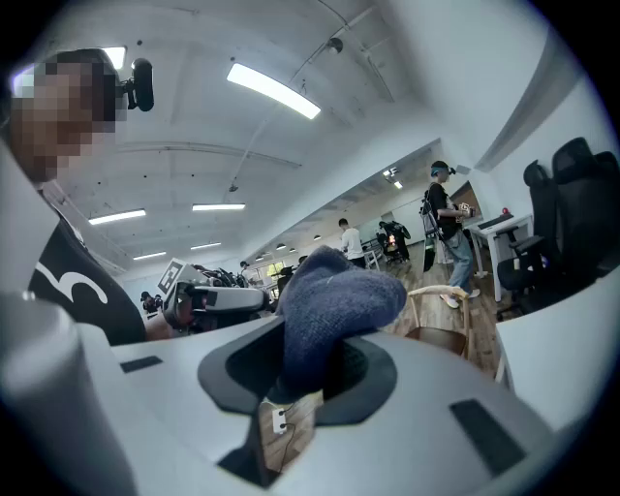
how far away is the spot at pixel [230, 233] from the camera in this shot
A rough figure will do. 554 centimetres
Does this frame include the cloth? (yes/no) yes
